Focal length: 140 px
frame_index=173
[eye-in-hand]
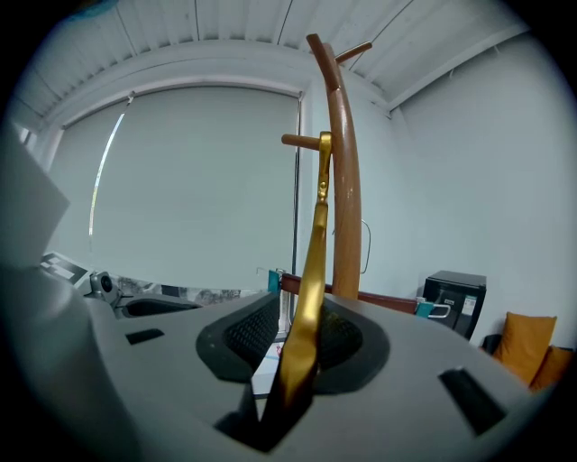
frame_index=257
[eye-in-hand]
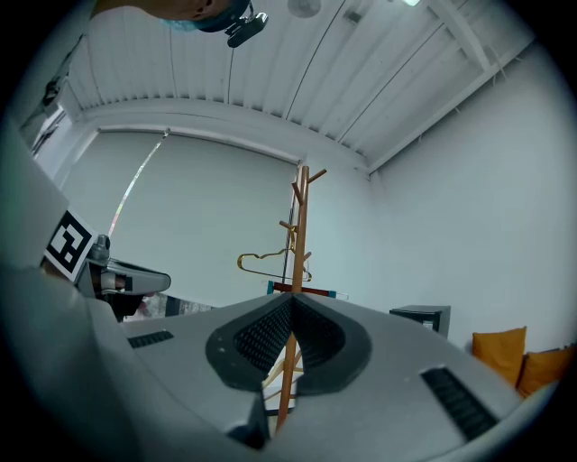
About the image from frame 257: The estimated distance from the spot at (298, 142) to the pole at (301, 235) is 55.6 inches.
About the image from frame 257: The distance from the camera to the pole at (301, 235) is 18.7 inches.
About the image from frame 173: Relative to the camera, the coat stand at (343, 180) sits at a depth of 6.1 inches.
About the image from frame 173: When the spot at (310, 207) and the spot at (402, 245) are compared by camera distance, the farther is the spot at (402, 245).
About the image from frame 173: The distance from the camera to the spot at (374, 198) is 35.4 inches.
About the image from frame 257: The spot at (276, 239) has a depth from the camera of 49.5 inches.
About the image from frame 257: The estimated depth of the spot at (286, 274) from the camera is 46.3 inches.
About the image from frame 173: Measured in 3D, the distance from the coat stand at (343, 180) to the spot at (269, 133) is 41.1 inches.
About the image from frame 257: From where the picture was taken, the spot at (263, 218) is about 50.1 inches away.
